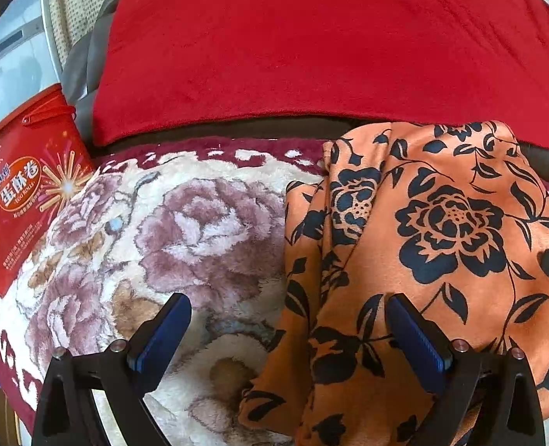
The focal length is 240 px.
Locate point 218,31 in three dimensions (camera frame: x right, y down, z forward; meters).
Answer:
(-0.089, -0.293, 0.271)

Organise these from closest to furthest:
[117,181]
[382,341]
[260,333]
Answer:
1. [382,341]
2. [260,333]
3. [117,181]

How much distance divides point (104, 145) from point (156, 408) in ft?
1.479

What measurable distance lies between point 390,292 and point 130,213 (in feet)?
0.725

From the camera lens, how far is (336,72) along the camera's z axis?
266 millimetres

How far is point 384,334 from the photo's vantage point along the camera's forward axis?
0.088 metres

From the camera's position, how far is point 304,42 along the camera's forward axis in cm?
25.8

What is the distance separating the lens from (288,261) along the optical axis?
5.80 inches

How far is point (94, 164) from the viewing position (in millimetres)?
339

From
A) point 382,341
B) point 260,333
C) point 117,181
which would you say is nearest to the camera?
point 382,341

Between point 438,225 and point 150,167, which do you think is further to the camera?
point 150,167

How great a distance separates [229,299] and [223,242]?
0.150 ft

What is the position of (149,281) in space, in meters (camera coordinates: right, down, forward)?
(-0.088, 0.040, 0.147)

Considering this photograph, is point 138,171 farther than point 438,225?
Yes

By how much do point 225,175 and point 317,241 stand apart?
123 millimetres

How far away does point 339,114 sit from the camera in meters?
0.281

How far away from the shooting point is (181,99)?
309 mm

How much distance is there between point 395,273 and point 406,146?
3.83 inches

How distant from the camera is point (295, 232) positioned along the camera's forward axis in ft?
0.521

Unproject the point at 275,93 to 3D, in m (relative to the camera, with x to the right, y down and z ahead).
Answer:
(0.000, -0.176, 0.289)

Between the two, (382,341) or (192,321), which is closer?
(382,341)

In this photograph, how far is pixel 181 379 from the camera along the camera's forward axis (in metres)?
0.109

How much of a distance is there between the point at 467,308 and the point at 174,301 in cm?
13.2
